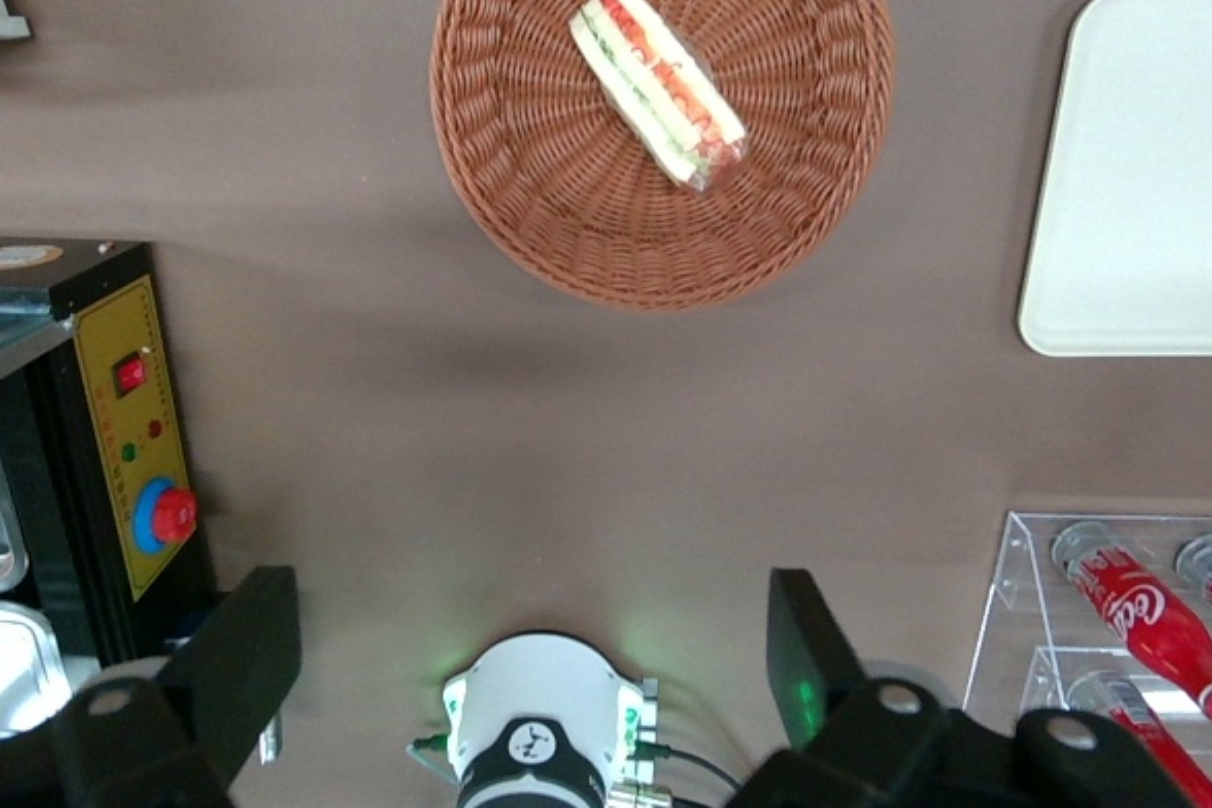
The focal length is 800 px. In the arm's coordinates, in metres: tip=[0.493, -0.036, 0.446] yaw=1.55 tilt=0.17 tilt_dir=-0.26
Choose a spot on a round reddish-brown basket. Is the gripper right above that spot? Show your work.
Round reddish-brown basket: at (534, 213)
Going straight down, the gripper lands at: (603, 197)
Gap right in the picture ≈ -0.049 m
Gap up in the picture ≈ -0.009 m
Picture right, in the arm's axes = (cos(yaw), sin(yaw)) = (cos(1.55), sin(1.55)) = (0.021, 1.000)
Picture up, in the arm's axes = (-sin(yaw), cos(yaw)) = (-1.000, 0.021)
Move = gap right × picture right + gap up × picture up = -0.049 × (0.021, 1.000) + (-0.009) × (-1.000, 0.021) = (0.008, -0.049) m
New position = tip + move = (0.493, -0.036) + (0.008, -0.049) = (0.501, -0.085) m
Distance to move = √(0.008² + (-0.049)²) = 0.050 m
Lined up (within 0.02 m)? 0.050 ≥ 0.02, so no
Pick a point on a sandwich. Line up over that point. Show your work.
Sandwich: at (656, 85)
Going straight down, the gripper lands at: (603, 197)
Gap right in the picture ≈ 0.033 m
Gap up in the picture ≈ 0.082 m
Picture right, in the arm's axes = (cos(yaw), sin(yaw)) = (cos(1.55), sin(1.55)) = (0.021, 1.000)
Picture up, in the arm's axes = (-sin(yaw), cos(yaw)) = (-1.000, 0.021)
Move = gap right × picture right + gap up × picture up = 0.033 × (0.021, 1.000) + 0.082 × (-1.000, 0.021) = (-0.081, 0.035) m
New position = tip + move = (0.493, -0.036) + (-0.081, 0.035) = (0.412, -0.001) m
Distance to move = √((-0.081)² + 0.035²) = 0.088 m
Lined up before the move (within 0.02 m)? 0.088 ≥ 0.02, so no
